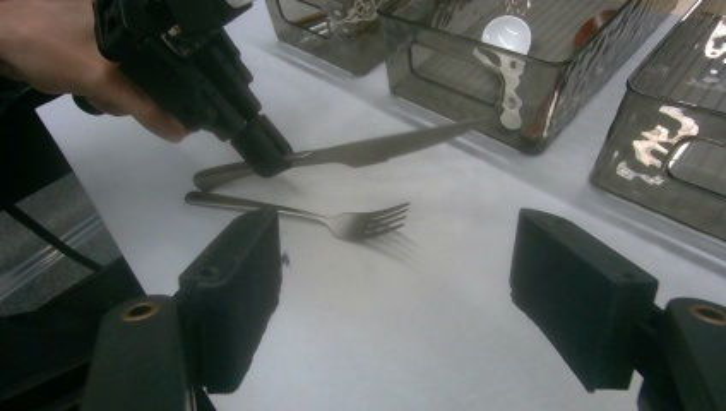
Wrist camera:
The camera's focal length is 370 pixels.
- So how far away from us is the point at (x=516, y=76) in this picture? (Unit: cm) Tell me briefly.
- It's roughly 23.6 centimeters from the lens.
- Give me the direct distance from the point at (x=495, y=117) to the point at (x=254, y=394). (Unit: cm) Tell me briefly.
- About 24.0 centimeters apart.
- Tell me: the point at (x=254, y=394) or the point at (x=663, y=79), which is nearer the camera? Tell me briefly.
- That's the point at (x=254, y=394).
